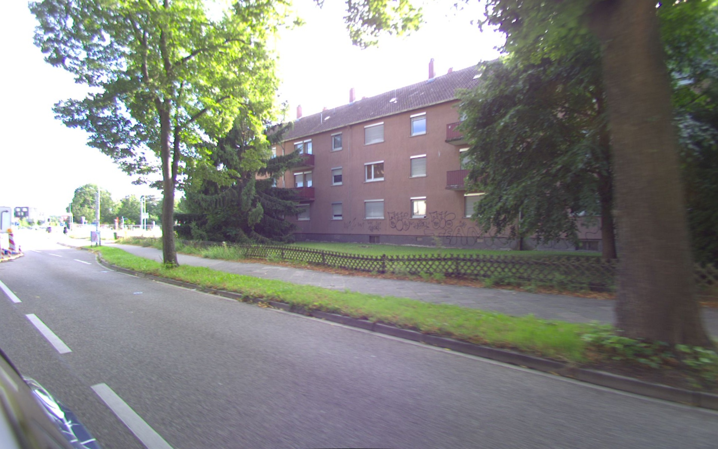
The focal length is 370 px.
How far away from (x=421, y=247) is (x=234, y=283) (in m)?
16.7

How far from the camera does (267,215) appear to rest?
26.9 m

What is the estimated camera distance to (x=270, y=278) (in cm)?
1155

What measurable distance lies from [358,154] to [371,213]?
15.1 feet

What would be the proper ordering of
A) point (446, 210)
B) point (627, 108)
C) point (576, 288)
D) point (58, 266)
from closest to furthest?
point (627, 108)
point (576, 288)
point (58, 266)
point (446, 210)

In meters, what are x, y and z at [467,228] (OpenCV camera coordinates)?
(6.95, 0.29, 22.77)

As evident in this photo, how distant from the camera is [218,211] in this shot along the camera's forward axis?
24.5m

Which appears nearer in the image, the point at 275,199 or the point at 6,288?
the point at 6,288

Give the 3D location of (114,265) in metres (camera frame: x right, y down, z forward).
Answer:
(-9.81, 1.69, 15.30)

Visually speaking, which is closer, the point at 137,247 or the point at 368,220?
the point at 368,220

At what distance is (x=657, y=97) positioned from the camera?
3795mm

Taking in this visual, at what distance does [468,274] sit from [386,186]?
18.0m

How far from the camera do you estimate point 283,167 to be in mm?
27257

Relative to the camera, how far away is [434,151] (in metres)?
24.3

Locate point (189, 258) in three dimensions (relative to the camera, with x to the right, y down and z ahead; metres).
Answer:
(-8.65, 1.80, 19.74)

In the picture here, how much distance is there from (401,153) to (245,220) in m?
11.7

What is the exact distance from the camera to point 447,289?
8.89 metres

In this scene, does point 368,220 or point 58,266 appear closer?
point 58,266

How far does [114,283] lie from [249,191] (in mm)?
12985

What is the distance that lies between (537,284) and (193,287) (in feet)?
27.8

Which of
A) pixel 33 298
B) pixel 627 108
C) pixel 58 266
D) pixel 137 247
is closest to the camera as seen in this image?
pixel 627 108

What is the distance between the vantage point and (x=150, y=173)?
13844mm

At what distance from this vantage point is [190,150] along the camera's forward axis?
534 inches
